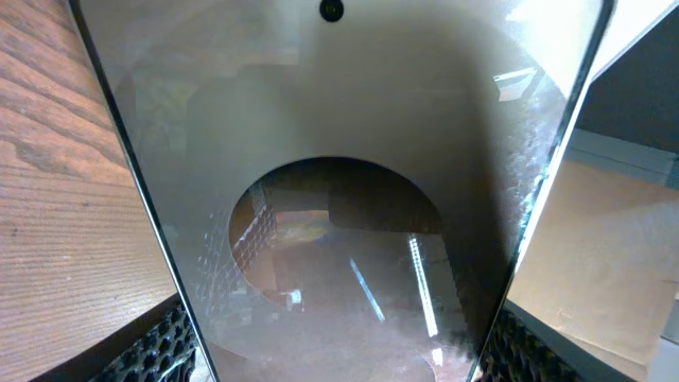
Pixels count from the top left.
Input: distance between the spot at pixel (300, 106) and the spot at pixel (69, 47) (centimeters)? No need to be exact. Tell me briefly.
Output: Around 19 centimetres.
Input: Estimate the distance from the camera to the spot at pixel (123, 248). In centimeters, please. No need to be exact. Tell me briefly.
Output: Close to 26 centimetres.
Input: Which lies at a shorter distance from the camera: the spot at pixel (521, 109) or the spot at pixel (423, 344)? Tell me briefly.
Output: The spot at pixel (521, 109).
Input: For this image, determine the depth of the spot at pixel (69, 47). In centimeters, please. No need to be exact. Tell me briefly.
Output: About 18 centimetres from the camera.
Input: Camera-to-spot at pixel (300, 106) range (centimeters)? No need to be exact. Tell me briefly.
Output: 6 centimetres, roughly.
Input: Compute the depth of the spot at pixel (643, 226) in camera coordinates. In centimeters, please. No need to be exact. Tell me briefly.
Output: 80 centimetres, roughly.
